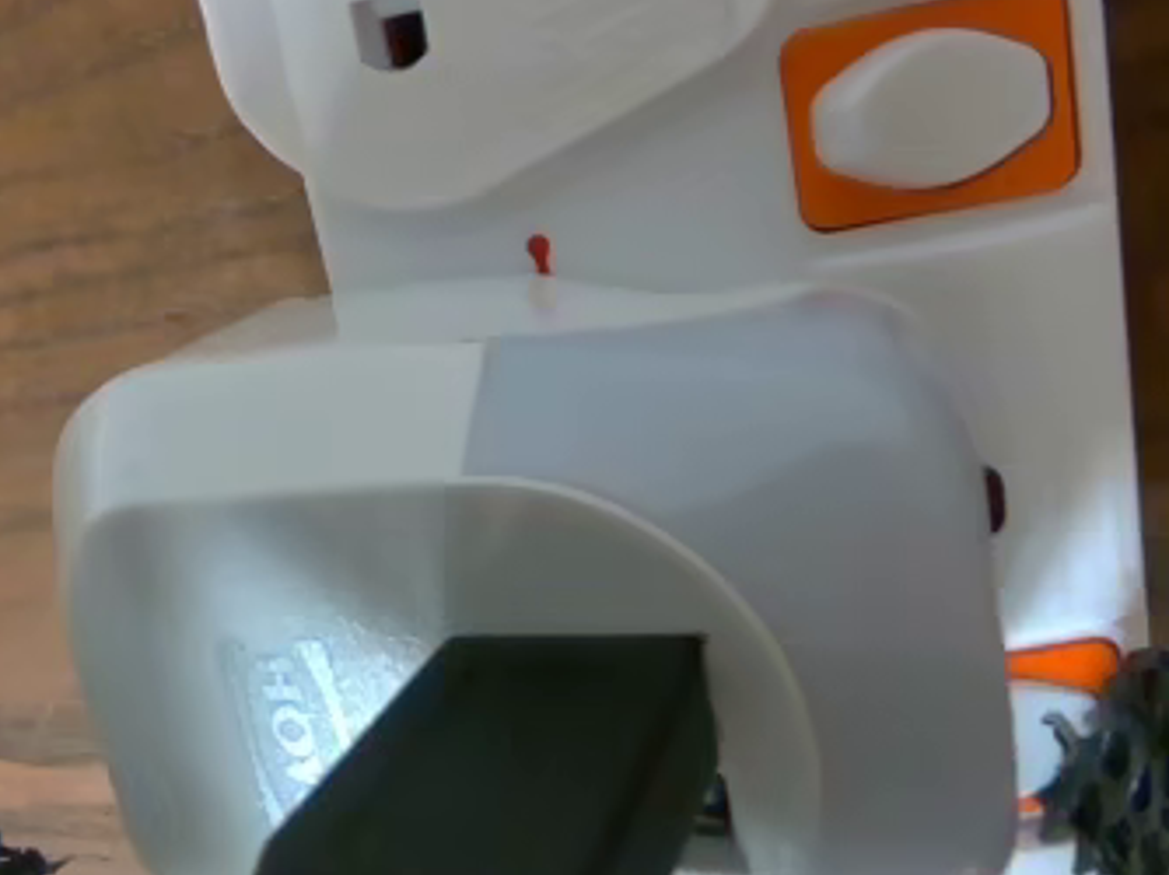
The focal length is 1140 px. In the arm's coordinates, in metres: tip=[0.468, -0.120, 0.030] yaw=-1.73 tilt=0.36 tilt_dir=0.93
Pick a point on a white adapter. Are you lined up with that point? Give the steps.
White adapter: pixel (537, 589)
Going straight down, the gripper lands at: (611, 572)
Gap right in the image ~ 0.009 m (measured in the arm's xy plane; from this camera angle, the point appears left of the landing spot)
Gap up in the image ~ 0.028 m
Image right, in the arm's axes = (cos(yaw), sin(yaw)) = (cos(-1.73), sin(-1.73)) = (-0.159, -0.987)
Image up, in the arm's axes = (-sin(yaw), cos(yaw)) = (0.987, -0.159)
Move = gap right * image right + gap up * image up = 0.009 * (-0.159, -0.987) + 0.028 * (0.987, -0.159) = (0.026, -0.013) m
Goal = tip + move = (0.468, -0.120) + (0.026, -0.013) = (0.494, -0.133) m
Distance to move = sqrt(0.026**2 + (-0.013)**2) = 0.029 m
Lined up (within 0.02 m)? 0.029 >= 0.02, so no
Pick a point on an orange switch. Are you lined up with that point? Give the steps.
Orange switch: pixel (932, 106)
Going straight down, the gripper lands at: (611, 572)
Gap right in the image ~ 0.029 m
Gap up in the image ~ 0.056 m
Image right, in the arm's axes = (cos(yaw), sin(yaw)) = (cos(-1.73), sin(-1.73)) = (-0.159, -0.987)
Image up, in the arm's axes = (-sin(yaw), cos(yaw)) = (0.987, -0.159)
Move = gap right * image right + gap up * image up = 0.029 * (-0.159, -0.987) + 0.056 * (0.987, -0.159) = (0.051, -0.038) m
Goal = tip + move = (0.468, -0.120) + (0.051, -0.038) = (0.519, -0.158) m
Distance to move = sqrt(0.051**2 + (-0.038)**2) = 0.064 m
Lined up (within 0.02 m)? 0.064 >= 0.02, so no
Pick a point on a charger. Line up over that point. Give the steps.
Charger: pixel (484, 834)
Going straight down, the gripper lands at: (611, 572)
Gap right in the image ~ 0.012 m (measured in the arm's xy plane; from this camera angle, the point appears left of the landing spot)
Gap up in the image ~ 0.024 m (measured in the arm's xy plane; from this camera angle, the point appears below the landing spot)
Image right, in the arm's axes = (cos(yaw), sin(yaw)) = (cos(-1.73), sin(-1.73)) = (-0.159, -0.987)
Image up, in the arm's axes = (-sin(yaw), cos(yaw)) = (0.987, -0.159)
Move = gap right * image right + gap up * image up = 0.012 * (-0.159, -0.987) + 0.024 * (0.987, -0.159) = (0.022, -0.016) m
Goal = tip + move = (0.468, -0.120) + (0.022, -0.016) = (0.490, -0.136) m
Distance to move = sqrt(0.022**2 + (-0.016)**2) = 0.027 m
Lined up before moving (within 0.02 m)? 0.027 >= 0.02, so no
